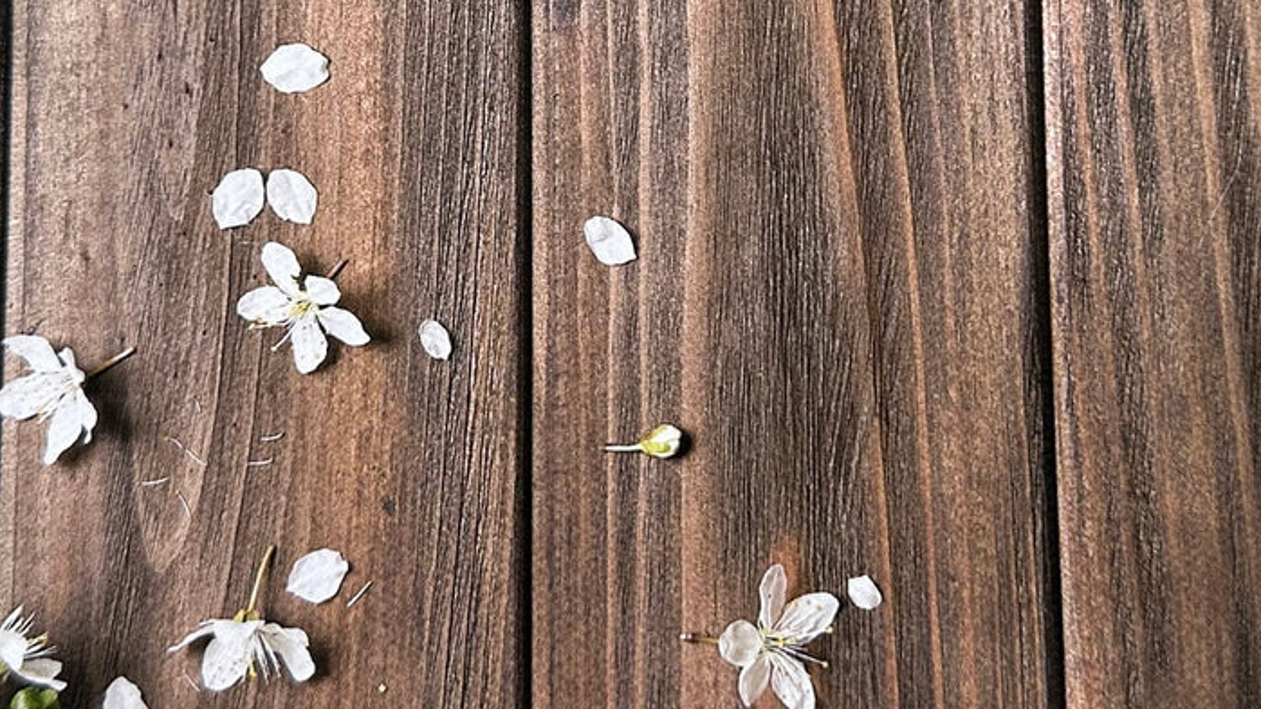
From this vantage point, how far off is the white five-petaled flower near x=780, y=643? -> Around 15.5 inches
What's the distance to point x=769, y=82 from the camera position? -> Around 15.9 inches
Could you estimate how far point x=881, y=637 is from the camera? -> Around 15.6 inches
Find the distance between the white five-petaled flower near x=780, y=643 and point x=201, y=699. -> Around 4.1 inches
